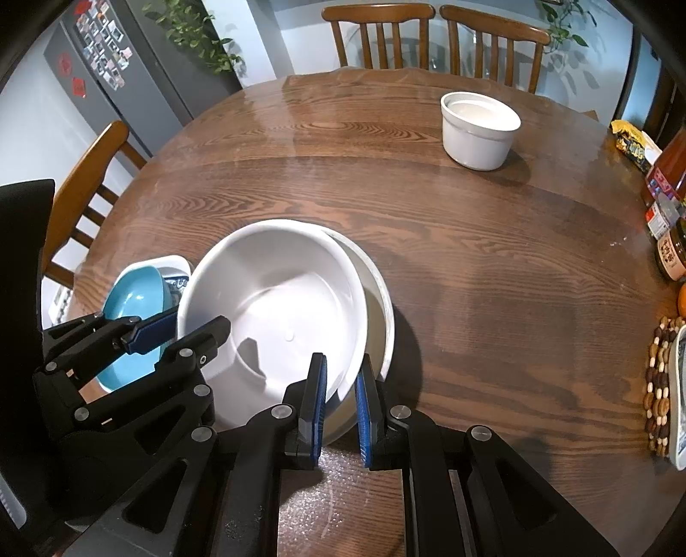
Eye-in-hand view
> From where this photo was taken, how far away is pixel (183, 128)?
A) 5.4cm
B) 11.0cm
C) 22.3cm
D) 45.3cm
D) 45.3cm
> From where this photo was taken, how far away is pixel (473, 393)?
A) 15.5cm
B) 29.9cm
A) 15.5cm
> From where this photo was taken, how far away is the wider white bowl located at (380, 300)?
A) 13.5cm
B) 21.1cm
A) 13.5cm
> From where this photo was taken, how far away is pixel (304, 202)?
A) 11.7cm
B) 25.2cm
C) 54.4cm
B) 25.2cm
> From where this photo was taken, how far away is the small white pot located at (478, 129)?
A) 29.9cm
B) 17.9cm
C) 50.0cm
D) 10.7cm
B) 17.9cm
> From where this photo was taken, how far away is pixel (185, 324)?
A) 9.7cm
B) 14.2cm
B) 14.2cm
